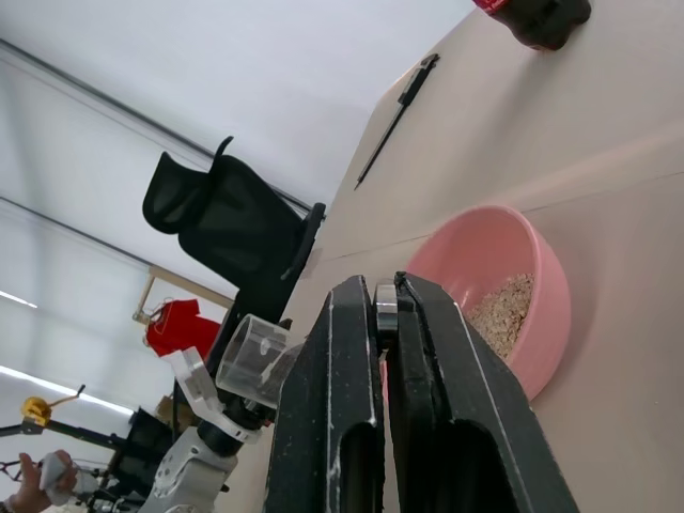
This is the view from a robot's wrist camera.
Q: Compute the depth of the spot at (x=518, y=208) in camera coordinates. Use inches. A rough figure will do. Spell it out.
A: twelve inches
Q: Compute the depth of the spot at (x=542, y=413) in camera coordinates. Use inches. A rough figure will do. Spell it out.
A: nine inches
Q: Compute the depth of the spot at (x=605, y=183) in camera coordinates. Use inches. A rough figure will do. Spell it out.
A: ten inches
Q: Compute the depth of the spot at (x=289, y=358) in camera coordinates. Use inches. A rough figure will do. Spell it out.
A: fourteen inches
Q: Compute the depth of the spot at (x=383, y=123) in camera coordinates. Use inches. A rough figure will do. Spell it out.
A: thirty inches
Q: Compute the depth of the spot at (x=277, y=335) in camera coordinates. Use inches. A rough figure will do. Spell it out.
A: fourteen inches
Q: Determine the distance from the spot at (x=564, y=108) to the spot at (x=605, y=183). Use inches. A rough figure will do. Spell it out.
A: four inches
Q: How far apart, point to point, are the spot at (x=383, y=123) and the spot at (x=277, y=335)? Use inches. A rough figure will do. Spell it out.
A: twenty-one inches
